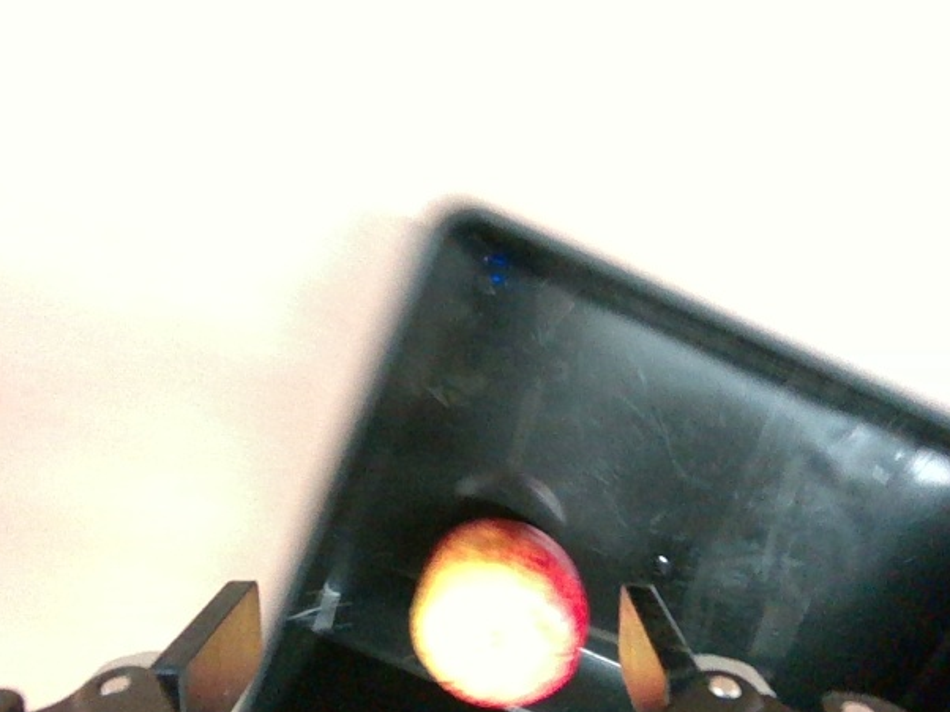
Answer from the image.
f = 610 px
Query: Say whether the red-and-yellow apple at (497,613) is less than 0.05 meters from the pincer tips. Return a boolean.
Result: false
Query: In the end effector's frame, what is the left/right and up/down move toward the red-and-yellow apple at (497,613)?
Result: right by 0.018 meters; down by 0.035 meters
